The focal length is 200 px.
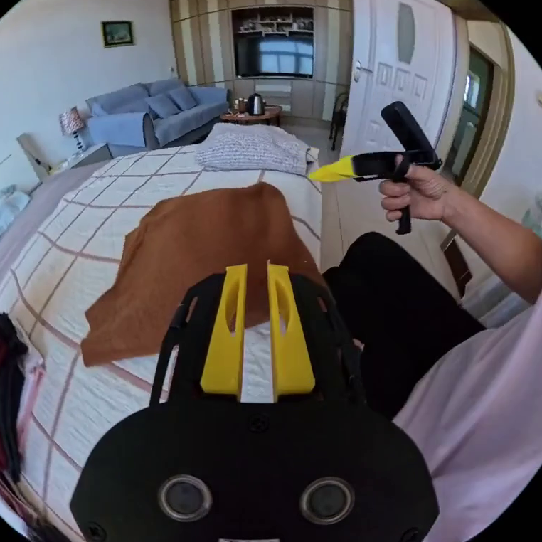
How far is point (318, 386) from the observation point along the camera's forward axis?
6.3 centimetres

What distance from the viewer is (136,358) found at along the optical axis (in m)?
0.222

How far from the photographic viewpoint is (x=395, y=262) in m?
0.387

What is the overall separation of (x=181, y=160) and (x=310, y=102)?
10.042ft

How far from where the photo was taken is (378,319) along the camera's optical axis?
0.342 meters

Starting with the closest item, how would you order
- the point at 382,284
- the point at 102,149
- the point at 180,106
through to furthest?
the point at 382,284, the point at 102,149, the point at 180,106

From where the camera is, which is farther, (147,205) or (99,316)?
(147,205)

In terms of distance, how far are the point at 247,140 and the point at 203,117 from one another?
226.6 cm

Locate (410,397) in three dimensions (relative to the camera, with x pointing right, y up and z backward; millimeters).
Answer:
(229, -200, -238)

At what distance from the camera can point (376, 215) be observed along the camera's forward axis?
1.483 meters

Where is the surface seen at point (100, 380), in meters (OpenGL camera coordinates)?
(-0.240, -0.161, -0.192)

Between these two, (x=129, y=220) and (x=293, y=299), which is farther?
(x=129, y=220)

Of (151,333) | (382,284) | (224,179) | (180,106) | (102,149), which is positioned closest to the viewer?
(151,333)

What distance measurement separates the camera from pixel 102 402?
0.571ft

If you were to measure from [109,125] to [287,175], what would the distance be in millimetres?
1934

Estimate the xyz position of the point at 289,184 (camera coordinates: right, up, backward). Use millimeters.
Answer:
(51, 220, -483)

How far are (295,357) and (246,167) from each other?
54.9 centimetres

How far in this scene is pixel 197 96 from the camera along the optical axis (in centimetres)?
220.7

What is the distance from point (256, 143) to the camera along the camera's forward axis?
1.547 ft

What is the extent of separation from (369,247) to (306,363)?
418 mm

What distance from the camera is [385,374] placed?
280 millimetres

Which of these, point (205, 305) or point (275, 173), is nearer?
point (205, 305)

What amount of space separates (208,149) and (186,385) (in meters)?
0.585
